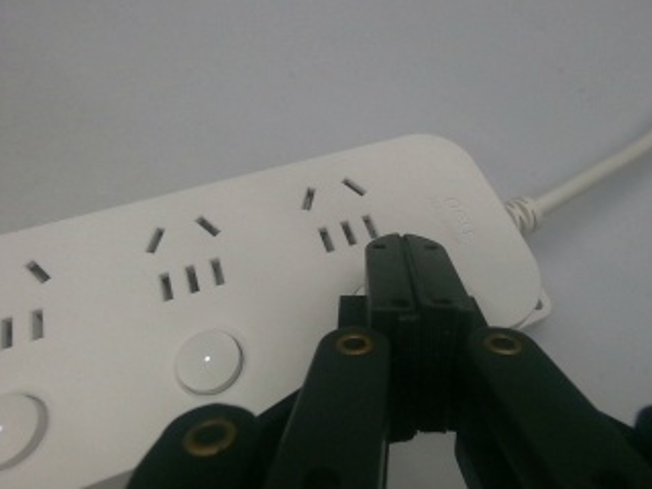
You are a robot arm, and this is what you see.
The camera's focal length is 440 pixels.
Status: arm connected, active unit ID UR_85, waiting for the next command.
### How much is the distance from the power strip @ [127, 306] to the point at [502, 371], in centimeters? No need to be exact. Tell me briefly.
About 9 centimeters apart.

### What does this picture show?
A closed robot gripper is held over a power strip with several sockets and round buttons, with a cable coming out of one end.

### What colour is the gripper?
The gripper is black.

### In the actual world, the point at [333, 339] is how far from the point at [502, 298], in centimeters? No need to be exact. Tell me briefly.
~6 centimeters

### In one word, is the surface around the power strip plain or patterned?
Plain

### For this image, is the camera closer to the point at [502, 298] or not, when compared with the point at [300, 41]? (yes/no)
yes

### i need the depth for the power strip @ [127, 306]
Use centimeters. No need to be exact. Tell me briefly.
12 centimeters, roughly.

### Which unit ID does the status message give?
The status message gives the unit ID UR_85.

